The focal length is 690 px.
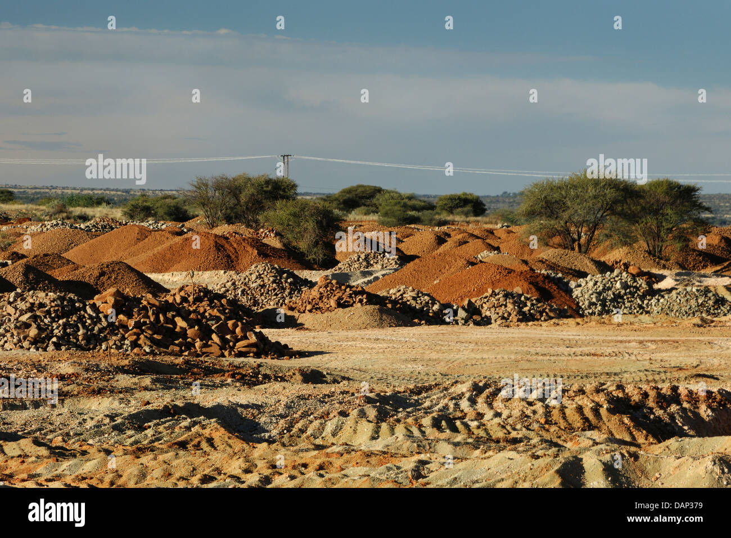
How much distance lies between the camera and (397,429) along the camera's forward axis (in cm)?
731

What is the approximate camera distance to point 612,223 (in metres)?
32.5

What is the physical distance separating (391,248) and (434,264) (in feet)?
24.2

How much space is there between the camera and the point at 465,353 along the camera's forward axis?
13250 millimetres

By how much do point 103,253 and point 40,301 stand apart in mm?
19489

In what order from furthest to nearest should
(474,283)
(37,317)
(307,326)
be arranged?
(474,283) → (307,326) → (37,317)

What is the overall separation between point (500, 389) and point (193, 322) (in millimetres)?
6287

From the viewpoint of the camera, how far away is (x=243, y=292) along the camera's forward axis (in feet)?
70.0

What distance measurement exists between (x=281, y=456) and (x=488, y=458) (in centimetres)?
183

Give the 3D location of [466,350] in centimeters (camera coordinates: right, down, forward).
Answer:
(199, 160, 1348)

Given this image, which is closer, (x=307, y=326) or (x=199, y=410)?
(x=199, y=410)

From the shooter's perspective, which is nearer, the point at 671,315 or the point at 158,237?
the point at 671,315

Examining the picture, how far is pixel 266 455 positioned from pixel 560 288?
16.5m

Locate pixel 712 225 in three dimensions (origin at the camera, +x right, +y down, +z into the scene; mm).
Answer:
(18903, -2346, 37469)

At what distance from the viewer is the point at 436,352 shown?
13430mm

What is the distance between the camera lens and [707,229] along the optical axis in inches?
1359

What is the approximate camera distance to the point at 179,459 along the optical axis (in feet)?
20.3

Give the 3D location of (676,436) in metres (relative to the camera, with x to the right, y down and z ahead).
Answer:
(3.33, 1.80, 7.36)

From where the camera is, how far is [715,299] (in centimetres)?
1916

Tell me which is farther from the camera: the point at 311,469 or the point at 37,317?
the point at 37,317

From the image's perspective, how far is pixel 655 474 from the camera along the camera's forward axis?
5.14 m

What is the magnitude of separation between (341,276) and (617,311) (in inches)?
405
